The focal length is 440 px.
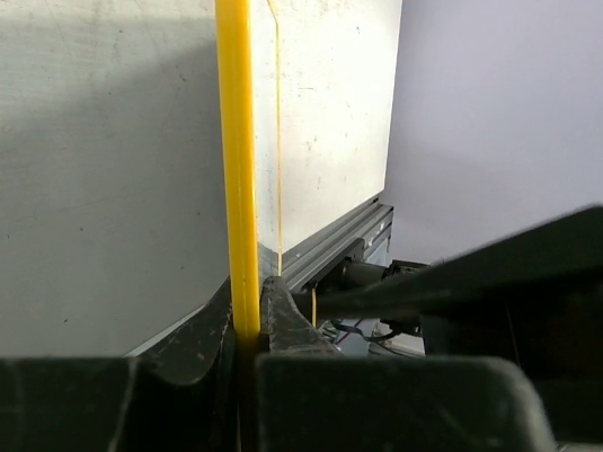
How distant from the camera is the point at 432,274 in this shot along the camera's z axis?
0.580 feet

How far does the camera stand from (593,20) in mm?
663

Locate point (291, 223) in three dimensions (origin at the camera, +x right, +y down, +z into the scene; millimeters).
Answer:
(-11, -2, 441)

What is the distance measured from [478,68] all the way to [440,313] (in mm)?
656

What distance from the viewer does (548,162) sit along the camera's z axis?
2.386 ft

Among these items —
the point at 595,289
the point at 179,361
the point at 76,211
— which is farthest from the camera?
the point at 76,211

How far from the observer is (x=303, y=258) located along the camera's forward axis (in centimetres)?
49.1

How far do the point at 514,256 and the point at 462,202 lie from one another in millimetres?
663

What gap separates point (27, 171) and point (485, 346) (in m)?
0.20

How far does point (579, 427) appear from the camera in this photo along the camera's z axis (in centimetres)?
14.5

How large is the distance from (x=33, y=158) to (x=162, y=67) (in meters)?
0.09

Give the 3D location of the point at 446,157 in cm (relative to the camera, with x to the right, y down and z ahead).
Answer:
(25.1, -11.9, 78.4)

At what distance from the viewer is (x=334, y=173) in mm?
532

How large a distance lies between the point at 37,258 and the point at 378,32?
1.803 feet

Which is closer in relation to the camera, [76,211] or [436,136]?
[76,211]

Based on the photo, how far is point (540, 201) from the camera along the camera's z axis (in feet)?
2.44

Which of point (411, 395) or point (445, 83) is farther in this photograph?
point (445, 83)

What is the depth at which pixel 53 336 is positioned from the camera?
0.665ft

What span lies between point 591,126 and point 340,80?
17.20 inches

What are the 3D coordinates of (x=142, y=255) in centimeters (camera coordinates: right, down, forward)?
(-9.2, 1.7, 25.1)

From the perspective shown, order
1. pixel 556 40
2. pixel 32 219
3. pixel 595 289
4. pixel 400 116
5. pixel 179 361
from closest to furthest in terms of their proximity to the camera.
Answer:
pixel 179 361
pixel 595 289
pixel 32 219
pixel 556 40
pixel 400 116

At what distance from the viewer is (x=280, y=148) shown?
15.41 inches

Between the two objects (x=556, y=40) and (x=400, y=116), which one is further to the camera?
(x=400, y=116)
